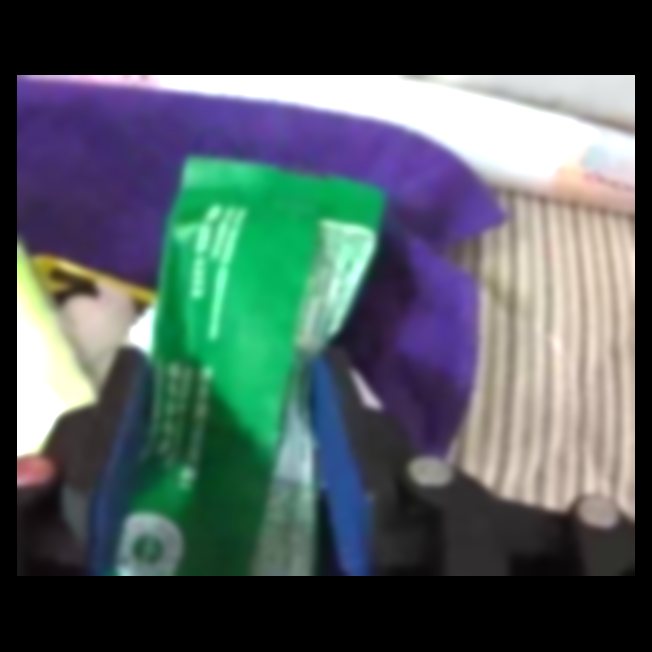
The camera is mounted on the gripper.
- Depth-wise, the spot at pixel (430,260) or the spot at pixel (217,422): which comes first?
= spot at pixel (217,422)
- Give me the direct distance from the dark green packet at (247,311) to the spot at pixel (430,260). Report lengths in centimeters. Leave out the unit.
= 6.1
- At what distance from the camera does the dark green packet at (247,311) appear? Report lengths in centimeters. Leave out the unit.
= 13.0
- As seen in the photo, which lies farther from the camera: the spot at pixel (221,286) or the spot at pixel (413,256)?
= spot at pixel (413,256)
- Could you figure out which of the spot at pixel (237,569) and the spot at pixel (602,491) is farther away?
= spot at pixel (602,491)
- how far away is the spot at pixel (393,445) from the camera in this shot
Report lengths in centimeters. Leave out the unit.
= 9.5
